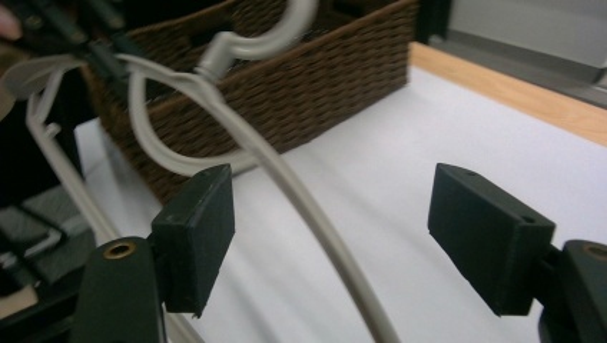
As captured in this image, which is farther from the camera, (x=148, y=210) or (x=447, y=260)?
(x=148, y=210)

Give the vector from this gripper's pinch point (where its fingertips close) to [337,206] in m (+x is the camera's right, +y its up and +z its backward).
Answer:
(0.027, -0.030, -0.213)

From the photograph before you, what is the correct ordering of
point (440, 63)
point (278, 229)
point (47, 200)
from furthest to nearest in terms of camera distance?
point (47, 200) > point (440, 63) > point (278, 229)

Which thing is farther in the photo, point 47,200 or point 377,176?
point 47,200

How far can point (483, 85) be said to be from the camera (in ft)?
1.52

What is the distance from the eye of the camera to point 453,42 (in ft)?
6.42

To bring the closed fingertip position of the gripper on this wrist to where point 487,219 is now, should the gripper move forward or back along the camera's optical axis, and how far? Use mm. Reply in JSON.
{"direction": "back", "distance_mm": 36}

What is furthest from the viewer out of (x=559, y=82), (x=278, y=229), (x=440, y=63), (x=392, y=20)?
(x=559, y=82)

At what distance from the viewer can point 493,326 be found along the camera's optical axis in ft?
0.76

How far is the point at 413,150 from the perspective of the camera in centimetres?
36.5

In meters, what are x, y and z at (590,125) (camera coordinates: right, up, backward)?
(0.354, 0.057, -0.380)

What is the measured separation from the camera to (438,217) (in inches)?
3.76

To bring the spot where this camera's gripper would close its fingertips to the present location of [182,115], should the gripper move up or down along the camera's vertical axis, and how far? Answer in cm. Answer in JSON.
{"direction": "up", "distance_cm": 6.0}

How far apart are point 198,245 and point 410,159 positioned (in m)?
0.32

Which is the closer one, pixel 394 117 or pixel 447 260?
pixel 447 260

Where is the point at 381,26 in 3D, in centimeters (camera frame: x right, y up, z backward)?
(9.3, 17.3, -36.9)

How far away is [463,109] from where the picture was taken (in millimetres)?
406

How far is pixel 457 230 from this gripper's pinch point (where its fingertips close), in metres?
0.04

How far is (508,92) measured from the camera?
0.45m

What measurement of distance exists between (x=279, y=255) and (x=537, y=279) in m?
0.25

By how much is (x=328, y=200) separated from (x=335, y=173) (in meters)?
0.04

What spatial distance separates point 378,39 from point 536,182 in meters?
0.23

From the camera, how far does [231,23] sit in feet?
1.73

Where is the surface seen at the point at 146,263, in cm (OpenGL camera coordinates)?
(-3.0, -1.8, -6.0)

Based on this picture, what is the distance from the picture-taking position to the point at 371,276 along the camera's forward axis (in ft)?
0.88

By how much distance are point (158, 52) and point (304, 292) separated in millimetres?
433

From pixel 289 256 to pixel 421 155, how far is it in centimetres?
19.0
